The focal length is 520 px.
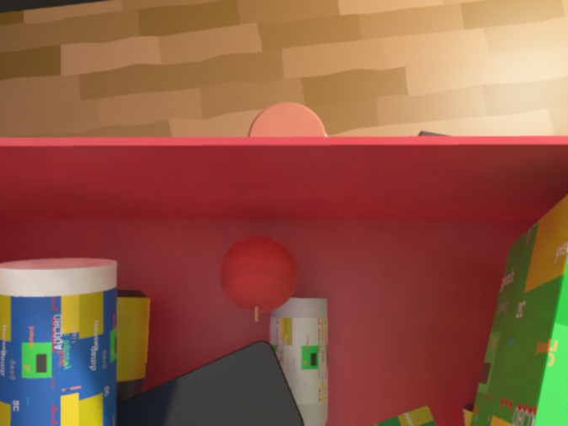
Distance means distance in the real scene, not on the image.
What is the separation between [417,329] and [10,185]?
0.331 meters

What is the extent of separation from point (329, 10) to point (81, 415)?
406 mm

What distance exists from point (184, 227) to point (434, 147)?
0.896 feet

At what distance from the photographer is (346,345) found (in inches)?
17.61

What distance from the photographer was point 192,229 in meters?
0.471

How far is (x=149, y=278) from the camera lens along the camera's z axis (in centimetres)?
46.4

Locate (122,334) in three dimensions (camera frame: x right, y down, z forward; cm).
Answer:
(-12.3, 9.2, 40.1)

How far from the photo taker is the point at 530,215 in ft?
1.450

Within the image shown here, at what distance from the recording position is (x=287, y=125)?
38.4cm

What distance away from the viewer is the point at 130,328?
406 mm

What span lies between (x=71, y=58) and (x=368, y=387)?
0.410 metres

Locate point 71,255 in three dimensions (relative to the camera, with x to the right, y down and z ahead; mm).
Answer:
(-190, 38, 471)

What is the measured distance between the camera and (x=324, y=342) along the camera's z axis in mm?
416

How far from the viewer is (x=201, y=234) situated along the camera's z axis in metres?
0.469

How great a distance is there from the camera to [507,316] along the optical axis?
13.60 inches

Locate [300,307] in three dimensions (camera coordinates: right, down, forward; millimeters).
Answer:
(13, 73, 409)
